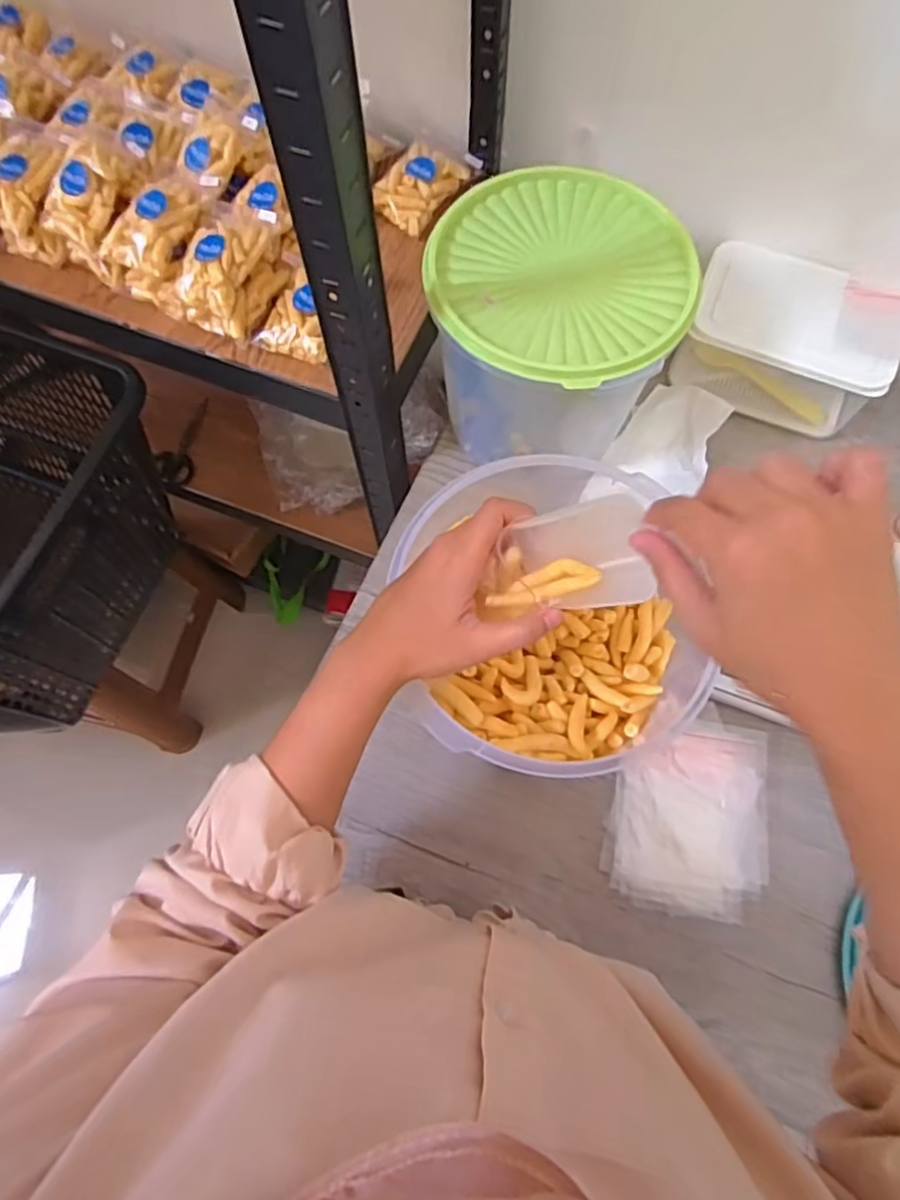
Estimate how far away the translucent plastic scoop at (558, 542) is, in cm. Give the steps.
Edges: (482, 596), (653, 572)
Actual size ≈ 9.3 cm
Apparent size = √((653 − 482)² + (596 − 572)²) = 173 px
Focal length ≈ 650 px
Distance = focal length × actual size / apparent size = 650 × 9.3 / 173 = 34.9 cm
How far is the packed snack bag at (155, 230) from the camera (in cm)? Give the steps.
Edges: (183, 175), (118, 291)
Actual size ≈ 11.8 cm
Apparent size = √((183 − 118)² + (291 − 175)²) = 133 px
Distance = focal length × actual size / apparent size = 650 × 11.8 / 133 = 57.7 cm
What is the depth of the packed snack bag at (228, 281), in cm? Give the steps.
Edges: (263, 220), (199, 327)
Actual size ≈ 11.0 cm
Apparent size = √((263 − 199)² + (327 − 220)²) = 125 px
Distance = focal length × actual size / apparent size = 650 × 11.0 / 125 = 57.2 cm
